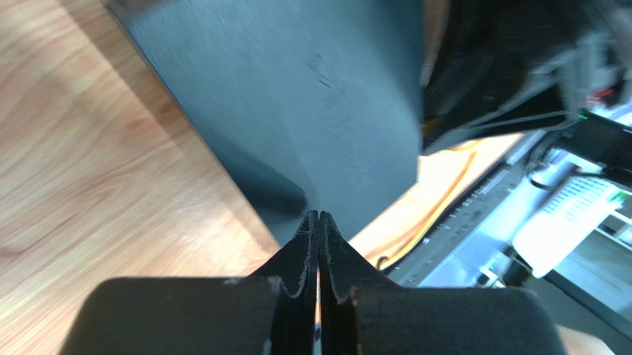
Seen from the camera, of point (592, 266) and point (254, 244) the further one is point (592, 266).
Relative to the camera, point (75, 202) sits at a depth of 4.3 inches.
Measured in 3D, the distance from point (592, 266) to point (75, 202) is 172.4 inches.
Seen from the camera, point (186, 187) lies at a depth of 5.3 inches.
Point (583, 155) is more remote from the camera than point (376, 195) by 10.4 inches.
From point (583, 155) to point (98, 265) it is 22.9 inches.
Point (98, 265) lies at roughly 5.1 inches from the camera.
